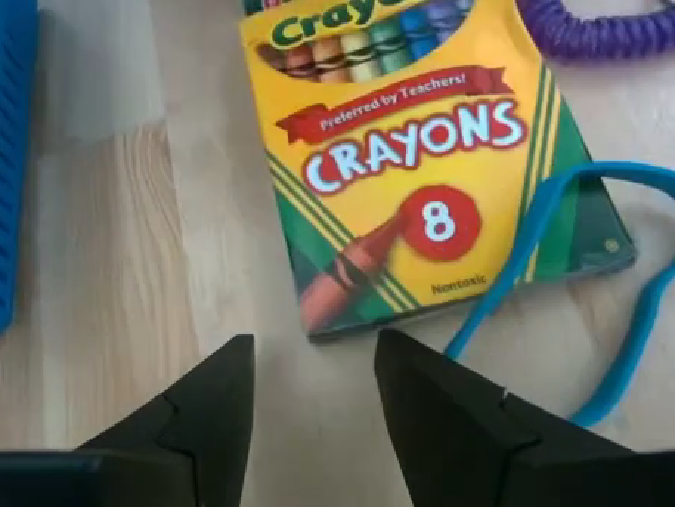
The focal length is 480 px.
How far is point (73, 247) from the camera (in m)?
0.128
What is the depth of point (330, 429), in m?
0.103
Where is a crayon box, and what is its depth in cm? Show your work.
Position in the image: (418, 127)
Edge pixels: (272, 177), (568, 113)
Apparent size = √((568 - 272)² + (177 - 113)²) = 303 px
True size ≈ 6.6 cm
Distance from the camera = focal length · true size / apparent size = 480 · 6.6 / 303 = 10.5 cm
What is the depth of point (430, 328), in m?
0.104
